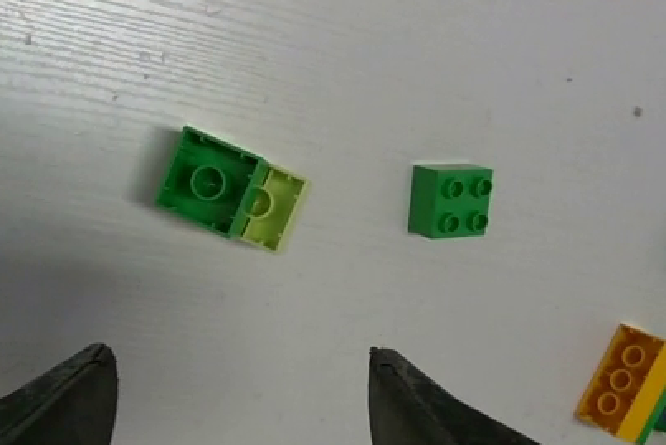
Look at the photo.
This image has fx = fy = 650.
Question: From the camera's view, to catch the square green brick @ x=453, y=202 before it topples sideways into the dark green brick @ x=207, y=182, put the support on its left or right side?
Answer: Left

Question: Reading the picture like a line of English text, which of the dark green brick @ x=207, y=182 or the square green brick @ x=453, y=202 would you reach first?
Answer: The dark green brick

